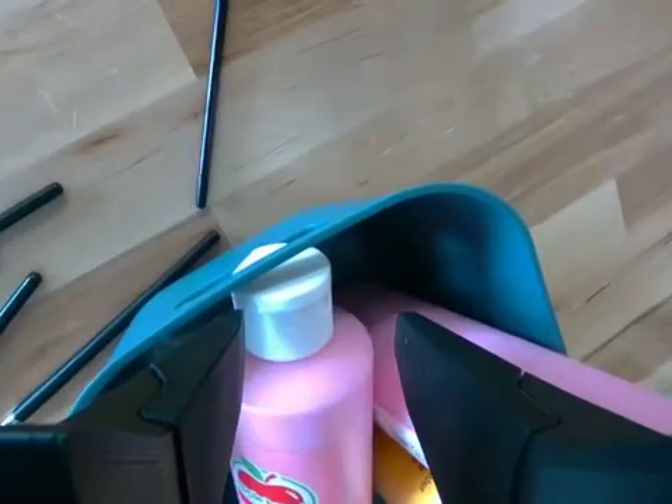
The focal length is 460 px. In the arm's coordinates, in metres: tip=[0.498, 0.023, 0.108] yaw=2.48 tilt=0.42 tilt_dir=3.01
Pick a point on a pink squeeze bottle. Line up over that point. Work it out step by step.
Pink squeeze bottle: pixel (304, 438)
Spot straight below the gripper: (307, 327)
Gap right in the image: about -0.002 m
Gap up in the image: about -0.028 m
Image right, in the arm's axes = (cos(yaw), sin(yaw)) = (cos(2.48), sin(2.48)) = (-0.789, 0.614)
Image up, in the arm's axes = (-sin(yaw), cos(yaw)) = (-0.614, -0.789)
Move = gap right * image right + gap up * image up = -0.002 * (-0.789, 0.614) + (-0.028) * (-0.614, -0.789) = (0.019, 0.021) m
Goal = tip + move = (0.498, 0.023) + (0.019, 0.021) = (0.517, 0.044) m
Distance to move = sqrt(0.019^2 + 0.021^2) = 0.028 m
Lined up already (within 0.02 m)? 0.028 >= 0.02, so no
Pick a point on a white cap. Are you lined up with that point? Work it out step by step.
White cap: pixel (284, 301)
Spot straight below the gripper: (307, 327)
Gap right in the image: about -0.006 m
Gap up in the image: about 0.008 m
Image right, in the arm's axes = (cos(yaw), sin(yaw)) = (cos(2.48), sin(2.48)) = (-0.789, 0.614)
Image up, in the arm's axes = (-sin(yaw), cos(yaw)) = (-0.614, -0.789)
Move = gap right * image right + gap up * image up = -0.006 * (-0.789, 0.614) + 0.008 * (-0.614, -0.789) = (0.000, -0.010) m
Goal = tip + move = (0.498, 0.023) + (0.000, -0.010) = (0.498, 0.013) m
Distance to move = sqrt(0.000^2 + (-0.010)^2) = 0.010 m
Lined up (within 0.02 m)? 0.010 < 0.02, so yes
